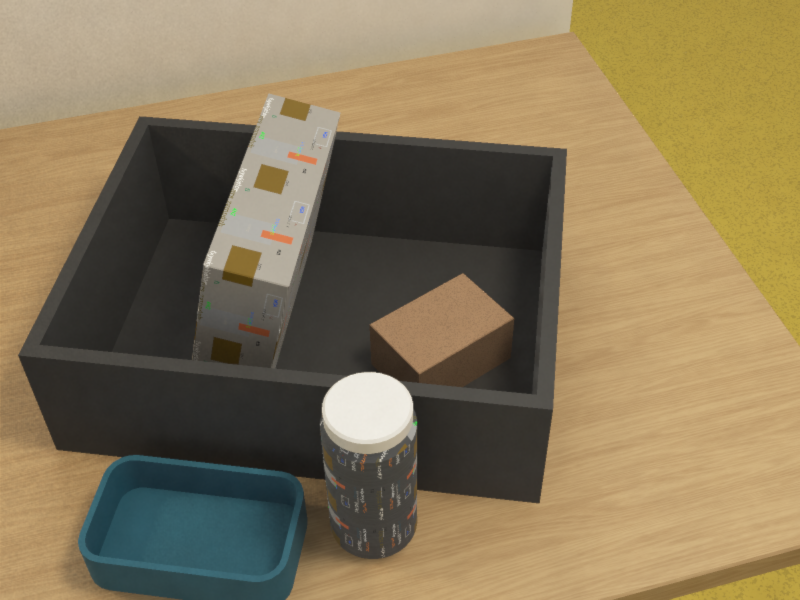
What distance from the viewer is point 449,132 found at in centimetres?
118.9

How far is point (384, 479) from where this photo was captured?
2.442 feet

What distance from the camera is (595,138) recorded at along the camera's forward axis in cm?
117.8

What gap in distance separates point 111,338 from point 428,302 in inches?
11.26

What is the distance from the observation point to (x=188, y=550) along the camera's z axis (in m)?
0.827

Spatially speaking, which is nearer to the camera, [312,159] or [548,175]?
[312,159]

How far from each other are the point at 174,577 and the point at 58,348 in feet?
0.633

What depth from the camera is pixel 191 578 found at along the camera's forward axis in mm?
776

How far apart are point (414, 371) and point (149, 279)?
0.992 ft

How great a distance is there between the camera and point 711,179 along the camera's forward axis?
253.0cm

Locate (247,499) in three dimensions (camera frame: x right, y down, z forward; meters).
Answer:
(-0.121, 0.158, 0.858)

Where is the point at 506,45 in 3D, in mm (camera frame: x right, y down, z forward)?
(129, -308, 1306)

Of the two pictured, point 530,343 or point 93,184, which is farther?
point 93,184

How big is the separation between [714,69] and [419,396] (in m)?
2.314

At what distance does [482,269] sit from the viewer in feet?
3.396

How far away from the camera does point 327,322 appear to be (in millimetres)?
990

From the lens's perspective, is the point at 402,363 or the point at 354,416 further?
the point at 402,363
